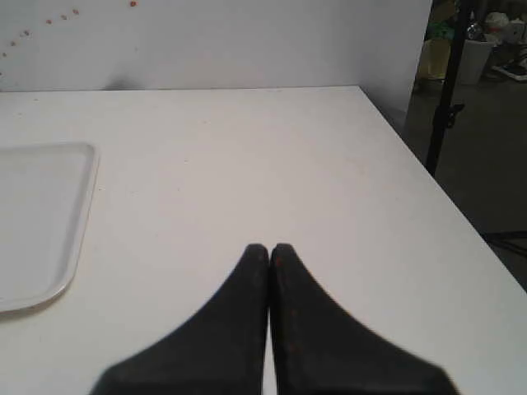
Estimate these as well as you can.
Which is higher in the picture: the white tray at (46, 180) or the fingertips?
The white tray at (46, 180) is higher in the picture.
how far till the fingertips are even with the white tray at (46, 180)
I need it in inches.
I'd say 13 inches.
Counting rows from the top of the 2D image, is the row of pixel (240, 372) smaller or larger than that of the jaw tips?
The row number is larger for pixel (240, 372).
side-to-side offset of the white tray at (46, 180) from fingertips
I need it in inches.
Close to 10 inches to the left.
